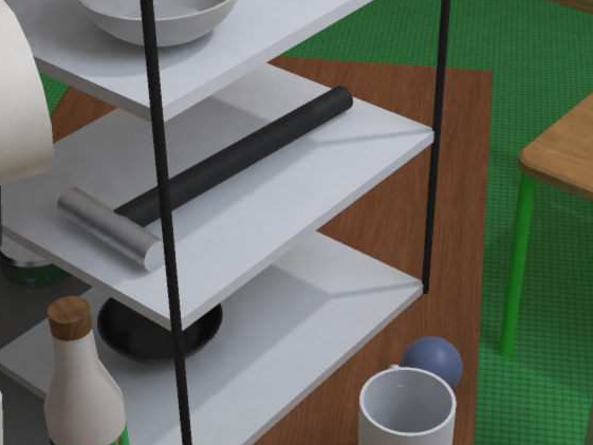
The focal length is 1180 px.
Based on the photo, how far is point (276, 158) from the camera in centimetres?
106.8

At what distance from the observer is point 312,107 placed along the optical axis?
3.581 feet

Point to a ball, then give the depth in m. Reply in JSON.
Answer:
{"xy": [434, 358], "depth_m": 1.062}

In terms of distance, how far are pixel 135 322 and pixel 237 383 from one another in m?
0.130

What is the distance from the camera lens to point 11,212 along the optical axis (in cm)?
100.3

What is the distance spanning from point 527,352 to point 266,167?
139.4 centimetres

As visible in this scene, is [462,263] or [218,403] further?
[462,263]

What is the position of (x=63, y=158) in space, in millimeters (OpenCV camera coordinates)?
(-211, -58, 1071)

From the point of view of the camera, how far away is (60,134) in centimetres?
147.5

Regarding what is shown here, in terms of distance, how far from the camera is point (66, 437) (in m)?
0.884

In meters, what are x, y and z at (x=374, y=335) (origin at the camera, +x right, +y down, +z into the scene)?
(0.077, 0.112, 1.166)

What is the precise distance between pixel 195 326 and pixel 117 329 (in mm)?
75

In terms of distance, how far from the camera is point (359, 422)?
37.16 inches

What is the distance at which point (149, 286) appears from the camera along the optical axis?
36.27 inches

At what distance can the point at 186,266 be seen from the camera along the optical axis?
0.941 m

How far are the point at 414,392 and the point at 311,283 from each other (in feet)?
0.860

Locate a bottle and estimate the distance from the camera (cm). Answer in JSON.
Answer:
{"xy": [85, 410], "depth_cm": 87.4}
